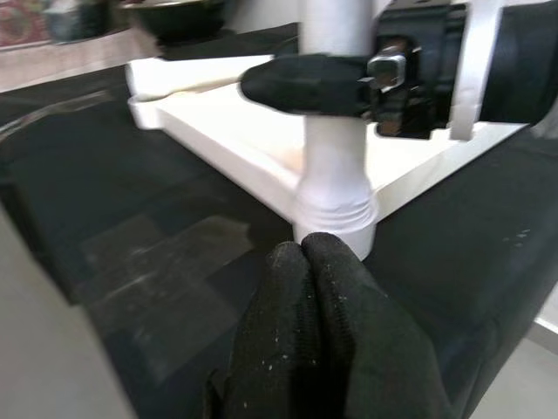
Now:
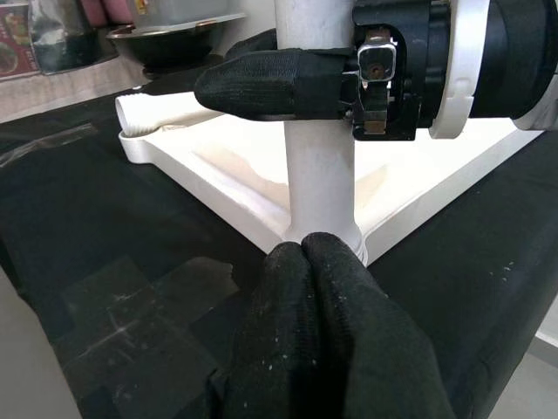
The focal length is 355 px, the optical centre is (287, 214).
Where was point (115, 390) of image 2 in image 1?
[135, 332]
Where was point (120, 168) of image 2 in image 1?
[134, 133]
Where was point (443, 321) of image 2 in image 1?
[456, 281]
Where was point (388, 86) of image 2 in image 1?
moved
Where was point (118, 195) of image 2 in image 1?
[133, 157]
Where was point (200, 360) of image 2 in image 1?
[217, 308]
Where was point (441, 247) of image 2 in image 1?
[456, 213]
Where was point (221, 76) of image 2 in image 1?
moved
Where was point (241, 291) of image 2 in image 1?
[257, 248]
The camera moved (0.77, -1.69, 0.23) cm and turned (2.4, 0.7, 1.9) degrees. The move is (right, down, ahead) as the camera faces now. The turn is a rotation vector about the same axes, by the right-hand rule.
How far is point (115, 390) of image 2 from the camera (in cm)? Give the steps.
Same point in image 1: (135, 332)
Lens distortion: small
With the camera's turn undone = (135, 332) rotated by (-2.4, -0.7, -1.9) degrees = (132, 355)
Disparity in y = 355 - 390 = -35 px
Pixels from centre = 355 - 214 = 141 px
Depth = (focal length · move down - pixels from centre · move ahead) / disparity = (355 · (-1.69) - 141 · 0.23) / (-35) = (-599.95 - 32.43) / (-35) = -632.38 / (-35) = 18.1 cm
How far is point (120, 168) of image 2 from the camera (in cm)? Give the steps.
Same point in image 1: (134, 133)
Lens distortion: small
With the camera's turn undone = (134, 133) rotated by (-2.4, -0.7, -1.9) degrees = (128, 153)
Disparity in y = 153 - 168 = -15 px
Pixels from centre = 153 - 214 = -61 px
Depth = (focal length · move down - pixels from centre · move ahead) / disparity = (355 · (-1.69) - (-61) · 0.23) / (-15) = (-599.95 - (-14.03)) / (-15) = -585.92 / (-15) = 39.1 cm
